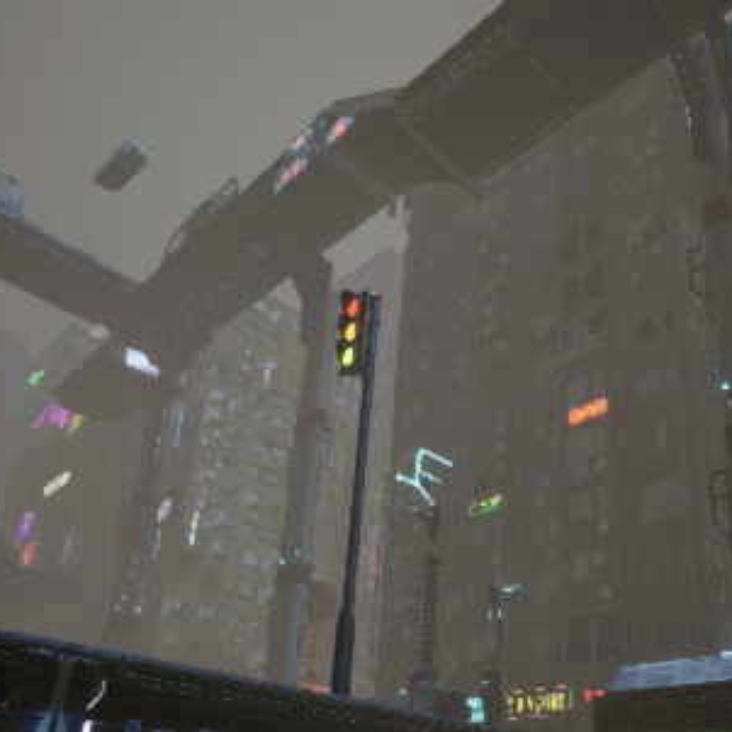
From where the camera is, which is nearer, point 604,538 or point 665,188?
point 604,538

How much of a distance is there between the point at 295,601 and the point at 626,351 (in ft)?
66.6

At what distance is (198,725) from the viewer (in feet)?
44.8

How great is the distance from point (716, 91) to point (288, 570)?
93.6ft

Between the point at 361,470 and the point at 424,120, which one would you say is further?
the point at 424,120

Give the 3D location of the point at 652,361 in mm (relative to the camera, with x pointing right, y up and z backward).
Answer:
(13575, 110, -36353)

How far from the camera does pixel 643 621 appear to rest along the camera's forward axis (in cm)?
3040

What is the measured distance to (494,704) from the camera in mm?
26303

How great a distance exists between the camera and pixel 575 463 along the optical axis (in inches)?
1368

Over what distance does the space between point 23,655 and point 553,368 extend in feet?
107

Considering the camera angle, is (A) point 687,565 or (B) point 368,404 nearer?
(B) point 368,404

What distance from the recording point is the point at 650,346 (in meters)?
36.8

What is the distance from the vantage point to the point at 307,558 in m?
39.2

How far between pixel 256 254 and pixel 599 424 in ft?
75.9

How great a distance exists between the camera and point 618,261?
4066 centimetres

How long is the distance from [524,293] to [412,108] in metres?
13.1

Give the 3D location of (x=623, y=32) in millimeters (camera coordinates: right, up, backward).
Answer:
(9965, 12269, -32000)

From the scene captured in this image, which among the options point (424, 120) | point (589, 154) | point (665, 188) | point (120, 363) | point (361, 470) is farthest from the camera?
point (120, 363)

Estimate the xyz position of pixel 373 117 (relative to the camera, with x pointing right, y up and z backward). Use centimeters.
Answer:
(56, 1077, -3839)

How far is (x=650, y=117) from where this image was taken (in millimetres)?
43975

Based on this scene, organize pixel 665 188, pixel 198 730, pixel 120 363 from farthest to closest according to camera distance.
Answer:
pixel 120 363
pixel 665 188
pixel 198 730

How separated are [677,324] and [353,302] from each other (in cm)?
2169

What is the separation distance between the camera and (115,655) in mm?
12266
